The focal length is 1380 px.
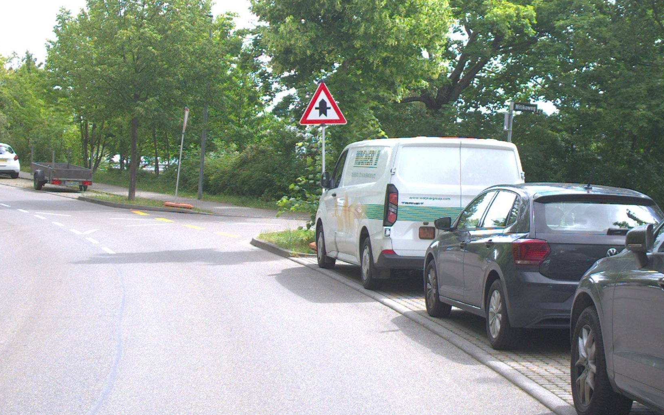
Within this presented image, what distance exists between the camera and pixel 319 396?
9941 millimetres

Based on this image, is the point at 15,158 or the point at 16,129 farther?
the point at 16,129

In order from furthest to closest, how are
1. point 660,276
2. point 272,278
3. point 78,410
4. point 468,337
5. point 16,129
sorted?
point 16,129 → point 272,278 → point 468,337 → point 78,410 → point 660,276

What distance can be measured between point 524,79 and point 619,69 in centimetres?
481

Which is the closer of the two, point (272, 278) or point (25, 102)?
point (272, 278)

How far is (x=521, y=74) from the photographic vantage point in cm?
4373

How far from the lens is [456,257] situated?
13.8 metres

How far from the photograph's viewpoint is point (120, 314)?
50.6 feet

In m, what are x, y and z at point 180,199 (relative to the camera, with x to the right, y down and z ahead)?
(-4.97, -0.27, 45.25)

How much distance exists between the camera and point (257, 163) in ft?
153

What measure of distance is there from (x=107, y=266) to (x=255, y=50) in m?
29.9

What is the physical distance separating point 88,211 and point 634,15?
19719mm

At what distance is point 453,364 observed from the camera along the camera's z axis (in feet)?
37.5

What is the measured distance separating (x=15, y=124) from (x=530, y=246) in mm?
60960

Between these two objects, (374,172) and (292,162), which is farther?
(292,162)

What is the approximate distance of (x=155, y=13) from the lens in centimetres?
4276

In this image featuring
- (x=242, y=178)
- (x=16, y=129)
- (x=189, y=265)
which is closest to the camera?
(x=189, y=265)

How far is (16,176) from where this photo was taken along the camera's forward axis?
193 ft

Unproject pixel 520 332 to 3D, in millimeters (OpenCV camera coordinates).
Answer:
(1595, 1047, 11667)

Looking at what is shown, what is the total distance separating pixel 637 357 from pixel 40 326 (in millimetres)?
8111

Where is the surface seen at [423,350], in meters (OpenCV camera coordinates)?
(0.81, 1.26, 12.25)

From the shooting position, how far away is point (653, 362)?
23.6ft

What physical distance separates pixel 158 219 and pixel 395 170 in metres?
19.4
